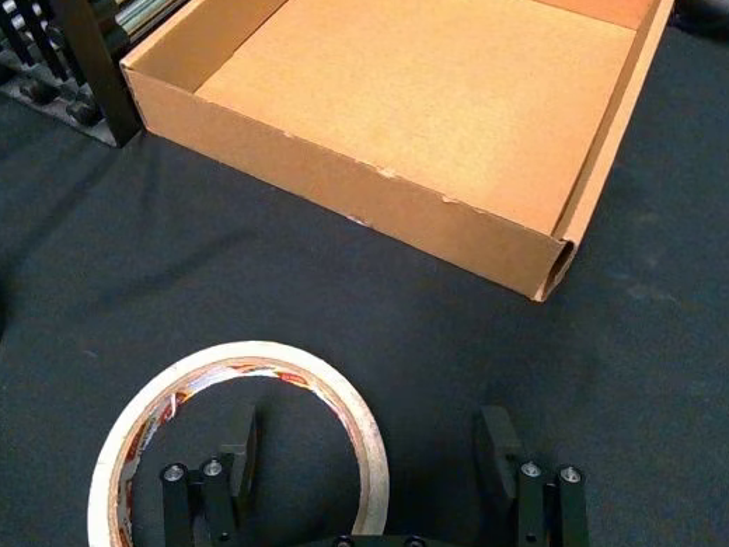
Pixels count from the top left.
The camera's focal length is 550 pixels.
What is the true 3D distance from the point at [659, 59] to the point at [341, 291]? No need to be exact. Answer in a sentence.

The point at [659, 59] and the point at [341, 291] sit about 222 mm from each other.

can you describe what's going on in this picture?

an open, empty cardboard box sits at the top, with a roll of whitish tape lying flat near the bottom left. two black gripper fingers reach in from the bottom edge, one of them over the middle of the roll. part of a black rack-like object shows in the top left corner.

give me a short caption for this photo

gripper near a tape roll and cardboard box

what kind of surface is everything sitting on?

it's all on a dark, black-looking cloth.

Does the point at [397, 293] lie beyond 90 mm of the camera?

yes

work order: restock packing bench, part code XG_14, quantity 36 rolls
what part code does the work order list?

XG_14

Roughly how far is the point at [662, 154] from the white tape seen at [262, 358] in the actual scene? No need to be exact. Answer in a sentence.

As the crow flies, the point at [662, 154] to the white tape seen at [262, 358] is 204 mm.

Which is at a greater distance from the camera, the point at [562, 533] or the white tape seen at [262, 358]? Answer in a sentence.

Comparing how far the point at [562, 533] and the white tape seen at [262, 358] are from the camera, the farther is the white tape seen at [262, 358].

